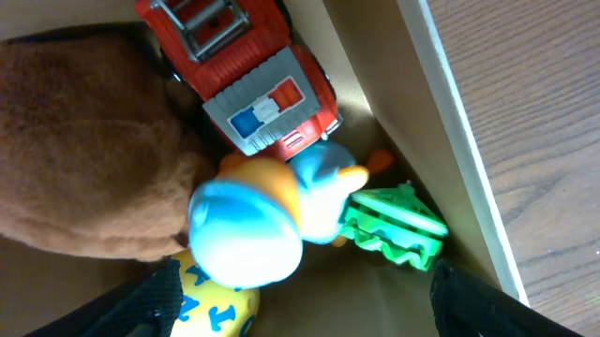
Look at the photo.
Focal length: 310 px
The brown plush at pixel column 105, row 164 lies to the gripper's left.
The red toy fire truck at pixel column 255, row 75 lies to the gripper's left.
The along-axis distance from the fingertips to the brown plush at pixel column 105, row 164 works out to 1.1 in.
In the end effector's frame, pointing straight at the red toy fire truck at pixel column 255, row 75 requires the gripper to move up.
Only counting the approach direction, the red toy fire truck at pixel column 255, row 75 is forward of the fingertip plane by 1.7 in.
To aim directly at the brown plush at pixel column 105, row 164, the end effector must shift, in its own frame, up.
